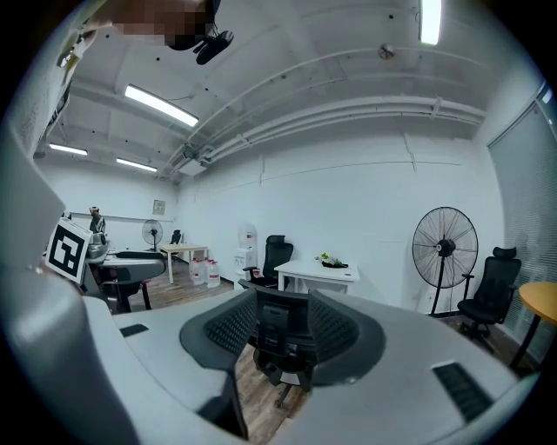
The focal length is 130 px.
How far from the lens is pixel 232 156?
338.7cm

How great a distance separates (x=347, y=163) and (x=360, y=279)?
6.007 feet

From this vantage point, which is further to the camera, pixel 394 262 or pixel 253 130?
pixel 253 130

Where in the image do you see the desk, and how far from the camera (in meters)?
(318,275), 1.408 meters

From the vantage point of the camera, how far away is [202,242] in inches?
143.25

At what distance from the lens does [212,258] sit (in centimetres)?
332.2

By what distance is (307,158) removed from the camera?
2300 mm

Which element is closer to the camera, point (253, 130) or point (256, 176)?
point (253, 130)

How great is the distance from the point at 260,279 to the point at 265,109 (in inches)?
129.91

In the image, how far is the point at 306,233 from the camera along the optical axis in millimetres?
2156

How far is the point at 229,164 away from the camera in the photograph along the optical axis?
11.171 feet

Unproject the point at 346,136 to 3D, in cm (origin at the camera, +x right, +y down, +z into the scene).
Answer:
(121.5, -153.3, 197.6)

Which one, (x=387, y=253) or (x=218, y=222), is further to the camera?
(x=218, y=222)

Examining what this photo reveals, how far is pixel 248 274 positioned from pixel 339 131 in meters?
3.128

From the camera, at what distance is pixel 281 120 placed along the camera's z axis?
184.7cm

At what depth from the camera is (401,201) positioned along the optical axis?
1500 mm

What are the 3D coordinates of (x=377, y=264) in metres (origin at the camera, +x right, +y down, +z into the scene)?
(1.411, 0.608, 1.599)

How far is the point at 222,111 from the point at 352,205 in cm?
346.6

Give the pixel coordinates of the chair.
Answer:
(280, 341)
